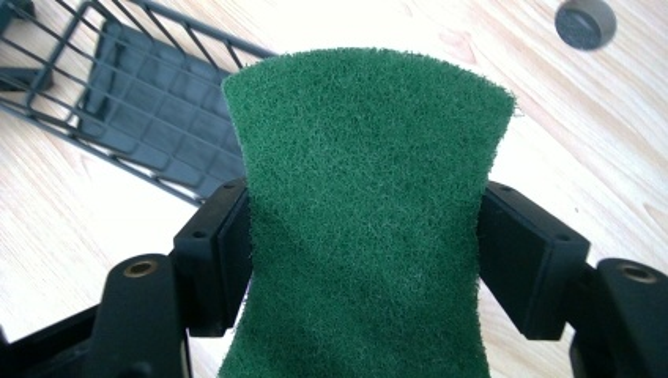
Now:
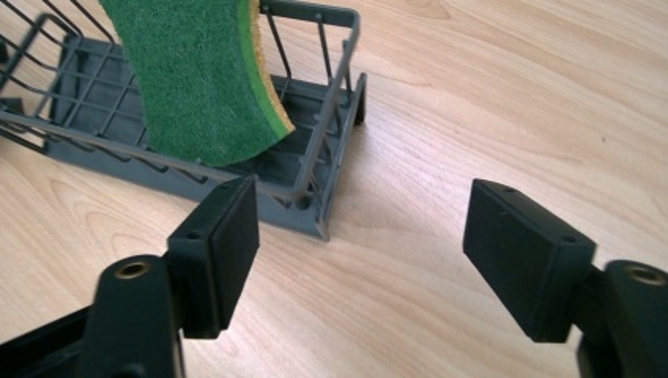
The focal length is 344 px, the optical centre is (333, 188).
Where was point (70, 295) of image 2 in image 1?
[100, 265]
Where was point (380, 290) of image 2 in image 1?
hidden
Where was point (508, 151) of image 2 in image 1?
hidden
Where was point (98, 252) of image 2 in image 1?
[125, 232]
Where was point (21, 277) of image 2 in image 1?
[55, 242]
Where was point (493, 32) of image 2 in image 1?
[512, 87]
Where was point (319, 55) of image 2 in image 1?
hidden
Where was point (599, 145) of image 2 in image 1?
[572, 214]
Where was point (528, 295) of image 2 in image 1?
on the gripper
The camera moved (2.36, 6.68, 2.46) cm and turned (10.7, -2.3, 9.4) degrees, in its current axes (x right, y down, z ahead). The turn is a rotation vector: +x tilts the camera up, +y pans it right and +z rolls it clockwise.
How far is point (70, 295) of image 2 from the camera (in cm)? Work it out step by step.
Match in image 1: (100, 265)
Lens distortion: small
Without the rotation = (100, 265) rotated by (-10.7, 2.3, -9.4) degrees = (125, 372)
Parallax in y = 372 - 295 = 77 px
Pixels from centre = 372 - 188 = 184 px
Depth = (focal length * move down - pixels from centre * move ahead) / parallax = (344 * 6.68 - 184 * 2.46) / 77 = (2297.92 - 452.64) / 77 = 1845.28 / 77 = 24.0 cm
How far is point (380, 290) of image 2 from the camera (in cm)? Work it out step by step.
Match in image 1: hidden, so can't triangulate
Estimated depth ≈ 21.6 cm
